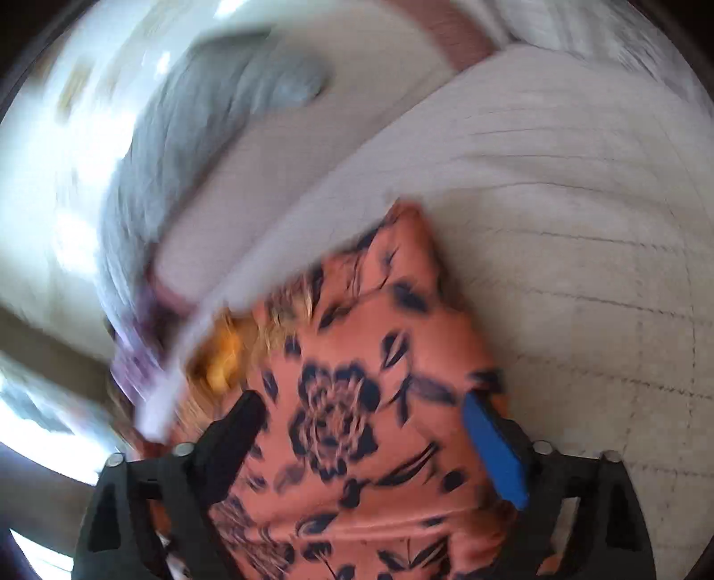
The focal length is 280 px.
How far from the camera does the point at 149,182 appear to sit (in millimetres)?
254

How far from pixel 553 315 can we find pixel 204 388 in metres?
0.338

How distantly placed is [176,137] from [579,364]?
1.408 ft

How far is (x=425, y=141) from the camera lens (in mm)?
249

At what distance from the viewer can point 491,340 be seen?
0.435 ft

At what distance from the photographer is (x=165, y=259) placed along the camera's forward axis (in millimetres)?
392

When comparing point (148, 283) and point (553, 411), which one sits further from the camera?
point (148, 283)

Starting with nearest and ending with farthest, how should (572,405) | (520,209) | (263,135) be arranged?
(572,405), (520,209), (263,135)

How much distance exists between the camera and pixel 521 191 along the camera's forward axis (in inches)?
5.97

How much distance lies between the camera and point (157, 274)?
413 millimetres

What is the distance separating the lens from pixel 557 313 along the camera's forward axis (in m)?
0.114

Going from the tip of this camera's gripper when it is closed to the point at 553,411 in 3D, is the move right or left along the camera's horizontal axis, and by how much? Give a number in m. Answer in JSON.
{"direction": "right", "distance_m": 0.087}

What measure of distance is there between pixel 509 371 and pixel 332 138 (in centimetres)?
33.0

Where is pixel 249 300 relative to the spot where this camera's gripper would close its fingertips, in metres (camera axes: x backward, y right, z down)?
(-0.222, -0.152, -0.055)

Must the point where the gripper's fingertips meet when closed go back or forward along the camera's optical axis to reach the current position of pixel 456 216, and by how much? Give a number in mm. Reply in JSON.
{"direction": "forward", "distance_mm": 52}

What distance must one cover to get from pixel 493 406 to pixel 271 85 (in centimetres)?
35.9

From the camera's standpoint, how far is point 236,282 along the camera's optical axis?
419 mm

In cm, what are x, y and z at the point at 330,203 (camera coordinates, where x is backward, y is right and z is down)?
(-32.0, -3.8, -13.5)

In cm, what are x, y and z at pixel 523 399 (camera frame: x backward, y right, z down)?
(-11.0, 7.7, 4.1)

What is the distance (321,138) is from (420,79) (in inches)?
6.03

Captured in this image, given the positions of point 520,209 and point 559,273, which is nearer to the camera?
point 559,273

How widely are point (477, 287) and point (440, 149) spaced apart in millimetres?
167

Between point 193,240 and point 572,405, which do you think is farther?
point 193,240

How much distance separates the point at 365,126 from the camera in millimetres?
293

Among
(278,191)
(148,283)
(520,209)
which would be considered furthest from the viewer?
(148,283)

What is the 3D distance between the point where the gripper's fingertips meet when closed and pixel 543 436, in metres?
0.091

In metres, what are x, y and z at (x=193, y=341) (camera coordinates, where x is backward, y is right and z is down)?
(-0.475, -0.333, 0.054)
